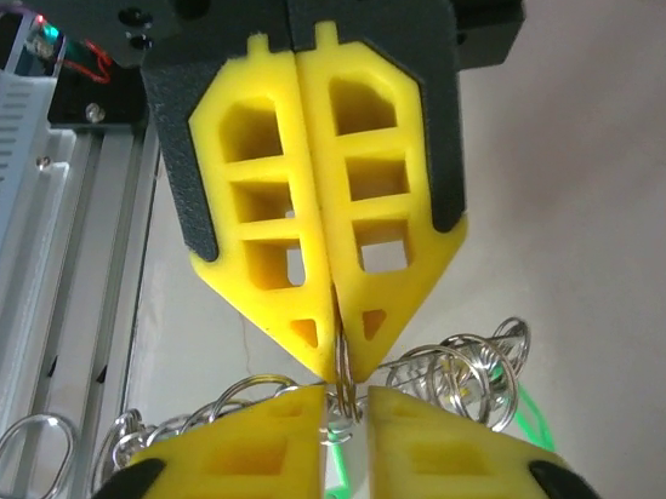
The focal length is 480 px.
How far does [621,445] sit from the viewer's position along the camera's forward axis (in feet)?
0.915

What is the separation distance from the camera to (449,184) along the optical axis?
0.083 m

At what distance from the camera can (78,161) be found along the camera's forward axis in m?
0.343

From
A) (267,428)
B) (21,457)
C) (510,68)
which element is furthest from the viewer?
(510,68)

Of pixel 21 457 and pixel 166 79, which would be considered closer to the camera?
pixel 166 79

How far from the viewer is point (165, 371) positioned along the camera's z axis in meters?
0.286

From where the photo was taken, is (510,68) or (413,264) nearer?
(413,264)

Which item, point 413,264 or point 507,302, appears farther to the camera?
point 507,302

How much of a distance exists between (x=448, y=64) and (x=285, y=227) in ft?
0.129

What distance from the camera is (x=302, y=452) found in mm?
67

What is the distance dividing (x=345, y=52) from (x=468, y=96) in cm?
34.2

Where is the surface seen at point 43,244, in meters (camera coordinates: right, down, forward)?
(-0.191, -0.004, 0.314)

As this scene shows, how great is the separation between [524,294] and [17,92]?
15.90 inches

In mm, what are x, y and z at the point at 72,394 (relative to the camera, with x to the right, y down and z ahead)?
(-151, 84, 278)

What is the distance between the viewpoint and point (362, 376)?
9.3 cm

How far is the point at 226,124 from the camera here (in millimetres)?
84

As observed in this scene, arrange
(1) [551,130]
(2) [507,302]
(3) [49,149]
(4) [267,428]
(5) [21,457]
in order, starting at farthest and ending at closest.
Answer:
1. (1) [551,130]
2. (3) [49,149]
3. (2) [507,302]
4. (5) [21,457]
5. (4) [267,428]

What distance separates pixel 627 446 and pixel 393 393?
268 millimetres

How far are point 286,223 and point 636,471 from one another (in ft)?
0.966

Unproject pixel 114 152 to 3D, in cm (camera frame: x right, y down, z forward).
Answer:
(-16.0, -7.2, 34.9)

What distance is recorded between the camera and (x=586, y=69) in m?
0.409

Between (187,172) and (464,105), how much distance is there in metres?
0.342

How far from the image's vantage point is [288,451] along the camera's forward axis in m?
0.068
